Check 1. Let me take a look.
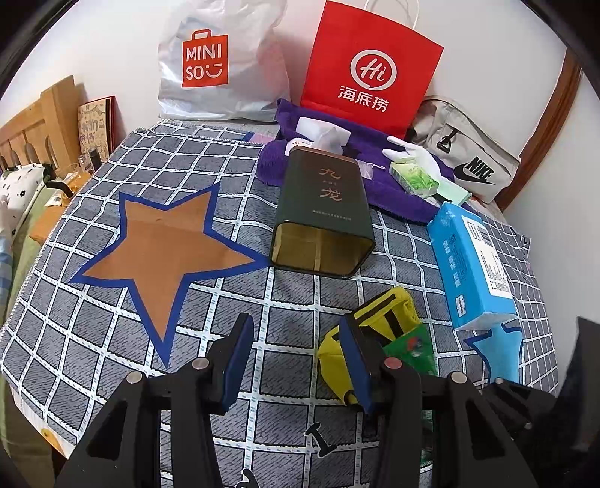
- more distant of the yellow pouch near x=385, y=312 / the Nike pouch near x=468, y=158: The Nike pouch.
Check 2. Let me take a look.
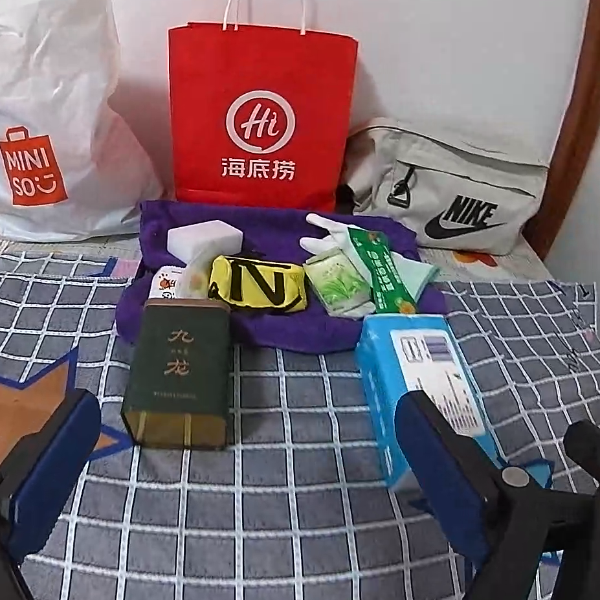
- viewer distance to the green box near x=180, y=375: 29.5 cm.
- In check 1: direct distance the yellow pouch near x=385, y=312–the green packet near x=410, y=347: 4.1 cm.
